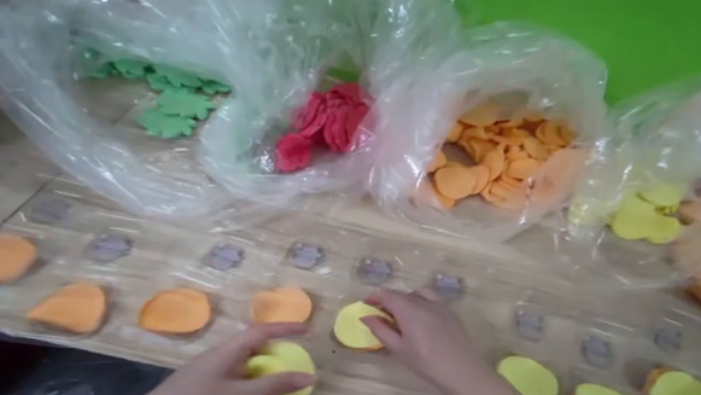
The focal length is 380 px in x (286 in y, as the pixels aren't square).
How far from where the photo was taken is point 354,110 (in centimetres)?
53.8

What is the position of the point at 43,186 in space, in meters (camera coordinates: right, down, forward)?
(-0.336, -0.010, 0.443)

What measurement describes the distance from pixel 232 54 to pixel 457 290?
41.6 centimetres

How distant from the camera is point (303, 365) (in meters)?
0.281

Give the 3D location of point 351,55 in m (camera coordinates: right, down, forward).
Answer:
(0.003, -0.200, 0.474)

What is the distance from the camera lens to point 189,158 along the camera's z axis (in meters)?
0.502

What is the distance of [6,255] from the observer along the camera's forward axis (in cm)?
36.4

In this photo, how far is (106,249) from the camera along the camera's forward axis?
1.301 ft

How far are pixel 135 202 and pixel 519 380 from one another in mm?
460

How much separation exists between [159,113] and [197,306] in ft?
1.122

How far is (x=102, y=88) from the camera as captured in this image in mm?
560

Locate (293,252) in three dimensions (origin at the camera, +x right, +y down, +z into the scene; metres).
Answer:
(-0.064, 0.085, 0.425)

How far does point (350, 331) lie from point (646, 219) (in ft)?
1.589

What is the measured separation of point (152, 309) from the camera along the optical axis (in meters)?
0.349

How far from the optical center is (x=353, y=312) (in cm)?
35.5

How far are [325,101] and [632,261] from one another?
1.673ft

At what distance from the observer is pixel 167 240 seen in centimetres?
40.5

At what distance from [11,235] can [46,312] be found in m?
0.113
